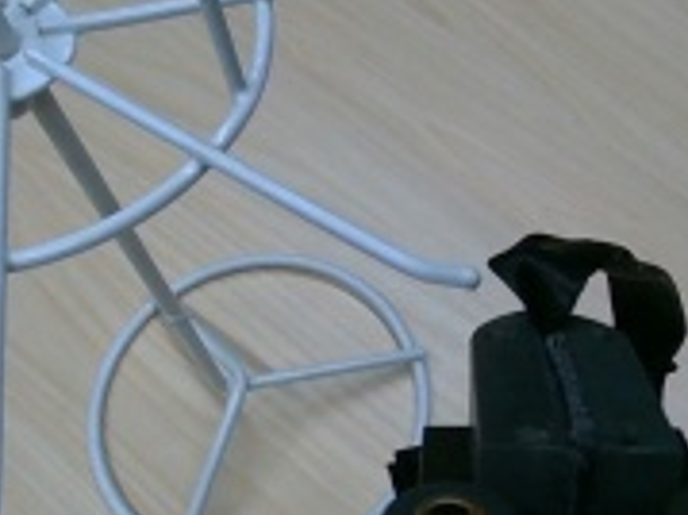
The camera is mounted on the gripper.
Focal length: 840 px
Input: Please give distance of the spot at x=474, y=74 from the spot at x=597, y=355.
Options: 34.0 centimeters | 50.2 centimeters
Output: 34.0 centimeters
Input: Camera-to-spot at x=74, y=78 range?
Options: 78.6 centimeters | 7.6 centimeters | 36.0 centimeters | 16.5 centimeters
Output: 16.5 centimeters
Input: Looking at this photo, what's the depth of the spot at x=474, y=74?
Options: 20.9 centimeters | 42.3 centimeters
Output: 42.3 centimeters
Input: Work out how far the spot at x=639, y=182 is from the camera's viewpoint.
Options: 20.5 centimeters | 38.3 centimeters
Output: 38.3 centimeters
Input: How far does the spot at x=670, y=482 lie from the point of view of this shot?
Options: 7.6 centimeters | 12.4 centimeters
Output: 7.6 centimeters
